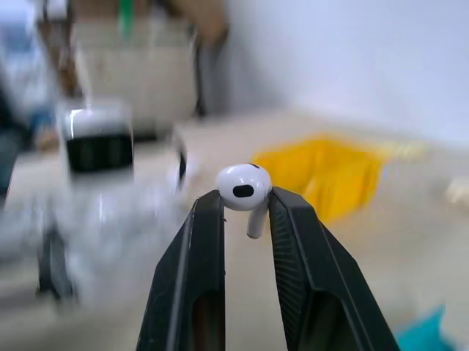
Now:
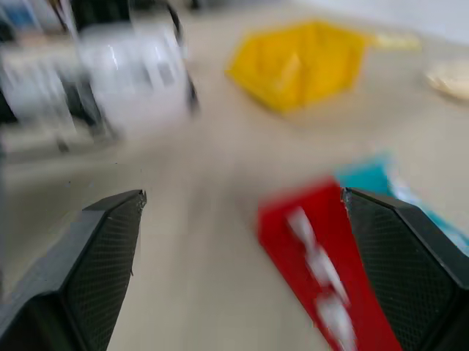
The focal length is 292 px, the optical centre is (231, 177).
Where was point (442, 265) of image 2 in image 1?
on the gripper
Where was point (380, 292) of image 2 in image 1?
on the gripper
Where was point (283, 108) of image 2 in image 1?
hidden
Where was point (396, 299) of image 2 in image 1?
on the gripper
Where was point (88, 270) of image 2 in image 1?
on the gripper
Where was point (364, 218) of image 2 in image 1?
on the gripper
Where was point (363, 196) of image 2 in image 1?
on the gripper
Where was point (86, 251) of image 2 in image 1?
on the gripper
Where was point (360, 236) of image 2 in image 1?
on the gripper
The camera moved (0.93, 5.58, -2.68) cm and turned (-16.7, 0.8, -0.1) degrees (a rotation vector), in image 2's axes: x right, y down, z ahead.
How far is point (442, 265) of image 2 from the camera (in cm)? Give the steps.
Same point in image 1: it moves with the camera, so can't triangulate
Estimated depth ≈ 5.8 cm
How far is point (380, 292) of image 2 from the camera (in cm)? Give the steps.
Same point in image 1: it moves with the camera, so can't triangulate
Estimated depth ≈ 8.0 cm
